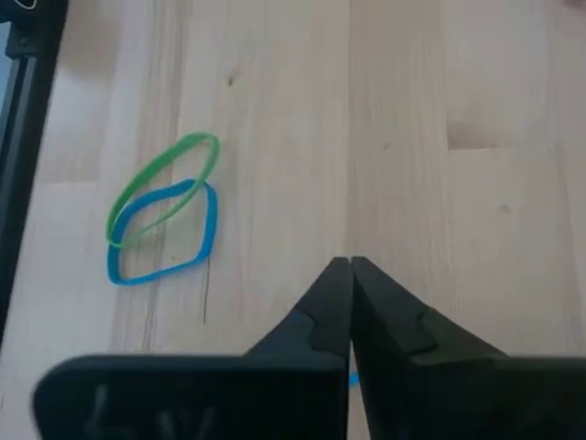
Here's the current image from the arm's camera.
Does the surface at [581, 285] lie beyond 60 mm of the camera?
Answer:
yes
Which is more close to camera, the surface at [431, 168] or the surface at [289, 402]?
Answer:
surface at [289, 402]
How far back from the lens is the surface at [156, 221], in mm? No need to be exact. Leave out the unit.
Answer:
207
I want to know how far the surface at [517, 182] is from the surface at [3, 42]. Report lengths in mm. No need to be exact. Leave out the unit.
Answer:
320
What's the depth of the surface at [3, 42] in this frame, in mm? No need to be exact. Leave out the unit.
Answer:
265
